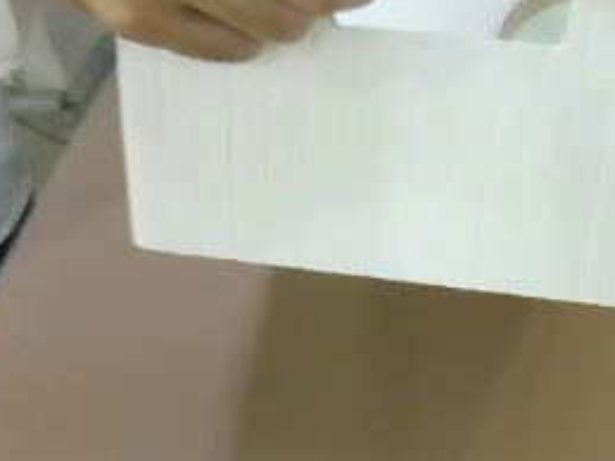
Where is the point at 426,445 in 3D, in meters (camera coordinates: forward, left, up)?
(0.469, -0.066, -0.120)

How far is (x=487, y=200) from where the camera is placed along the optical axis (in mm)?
327

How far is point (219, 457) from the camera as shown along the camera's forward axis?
487 millimetres

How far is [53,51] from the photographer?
7.151 ft

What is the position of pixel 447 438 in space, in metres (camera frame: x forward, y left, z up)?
(0.470, -0.078, -0.116)

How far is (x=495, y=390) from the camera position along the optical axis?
0.487m

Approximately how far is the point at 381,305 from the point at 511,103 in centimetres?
25.7

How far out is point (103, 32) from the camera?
2374 mm

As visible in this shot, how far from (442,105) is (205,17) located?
9.5cm

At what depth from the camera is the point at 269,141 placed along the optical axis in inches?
13.10

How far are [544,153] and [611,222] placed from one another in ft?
0.132

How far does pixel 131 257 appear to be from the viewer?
60.7 cm

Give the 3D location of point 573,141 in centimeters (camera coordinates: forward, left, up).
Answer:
(30.7, -9.8, 3.3)

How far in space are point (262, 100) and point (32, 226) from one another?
38.2 centimetres

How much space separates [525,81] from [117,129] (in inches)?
18.93

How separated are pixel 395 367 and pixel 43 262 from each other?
10.95 inches

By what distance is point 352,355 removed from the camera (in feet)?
1.709

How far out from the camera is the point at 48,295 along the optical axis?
0.598m
